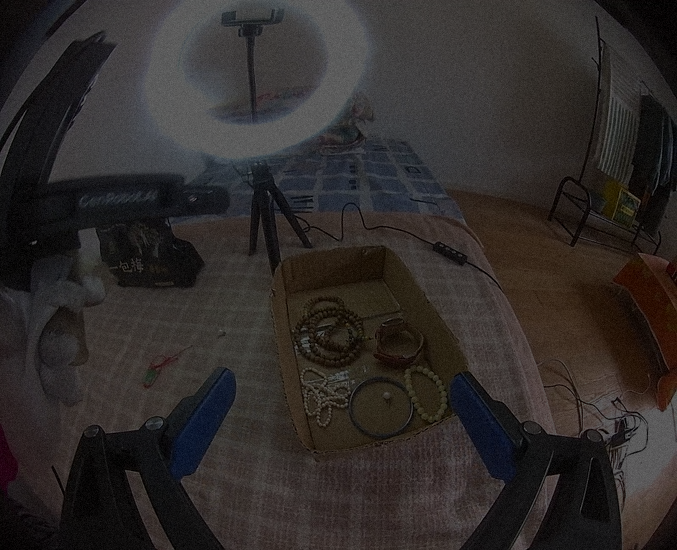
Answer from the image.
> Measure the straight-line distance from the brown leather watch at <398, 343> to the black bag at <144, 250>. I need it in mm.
455 mm
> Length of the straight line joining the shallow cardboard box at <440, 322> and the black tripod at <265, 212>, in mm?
280 mm
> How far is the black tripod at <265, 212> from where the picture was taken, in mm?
356 mm
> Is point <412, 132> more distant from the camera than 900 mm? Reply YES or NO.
YES
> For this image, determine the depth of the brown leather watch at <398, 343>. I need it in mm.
322 mm
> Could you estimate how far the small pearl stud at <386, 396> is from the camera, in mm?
265 mm
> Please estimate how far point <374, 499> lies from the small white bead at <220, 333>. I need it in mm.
289 mm
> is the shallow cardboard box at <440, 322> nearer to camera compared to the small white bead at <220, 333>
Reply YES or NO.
YES
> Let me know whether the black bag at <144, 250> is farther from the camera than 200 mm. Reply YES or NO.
YES
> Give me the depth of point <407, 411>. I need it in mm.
253 mm
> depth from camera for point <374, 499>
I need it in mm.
193 mm
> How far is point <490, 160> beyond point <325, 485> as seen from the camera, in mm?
1159 mm
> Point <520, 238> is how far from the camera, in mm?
1140 mm
